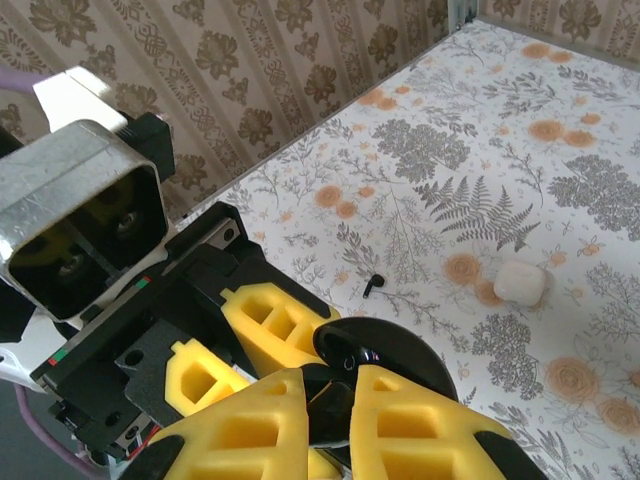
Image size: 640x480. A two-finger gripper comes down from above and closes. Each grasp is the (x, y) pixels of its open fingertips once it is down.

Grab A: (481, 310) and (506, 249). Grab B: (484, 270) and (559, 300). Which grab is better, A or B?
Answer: B

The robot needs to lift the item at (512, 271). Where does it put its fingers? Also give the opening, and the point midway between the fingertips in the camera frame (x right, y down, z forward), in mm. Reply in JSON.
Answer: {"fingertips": [[485, 276], [554, 294]], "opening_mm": 68, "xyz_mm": [207, 48, 409]}

